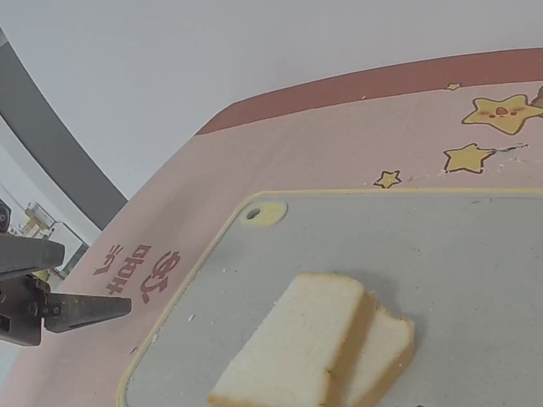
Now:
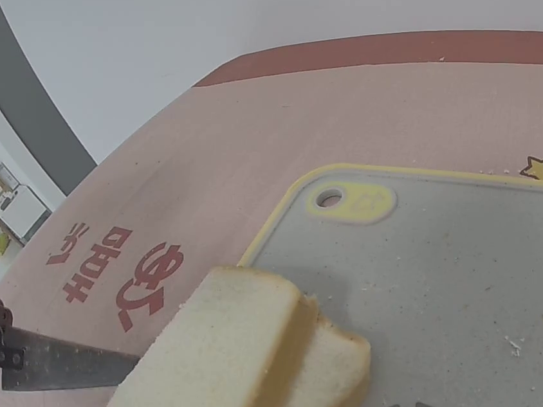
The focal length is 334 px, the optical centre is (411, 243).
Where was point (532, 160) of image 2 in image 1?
[384, 173]
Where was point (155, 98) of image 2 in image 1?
[171, 141]
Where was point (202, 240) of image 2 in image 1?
[191, 246]
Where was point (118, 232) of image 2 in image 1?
[142, 248]
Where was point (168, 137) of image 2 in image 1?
[176, 179]
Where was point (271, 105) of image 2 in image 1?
[243, 149]
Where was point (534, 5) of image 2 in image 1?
[443, 34]
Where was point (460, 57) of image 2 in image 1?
[377, 93]
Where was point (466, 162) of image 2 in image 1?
[342, 181]
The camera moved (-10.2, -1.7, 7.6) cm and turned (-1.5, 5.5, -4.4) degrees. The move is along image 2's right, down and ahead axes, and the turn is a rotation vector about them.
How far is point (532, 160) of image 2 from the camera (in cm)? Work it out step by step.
Match in image 1: (384, 173)
Lens distortion: too large to triangulate
Depth by eye ≈ 16.5 cm
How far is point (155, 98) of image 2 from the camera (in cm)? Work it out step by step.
Match in image 1: (171, 141)
Lens distortion: too large to triangulate
Depth by eye ≈ 53.1 cm
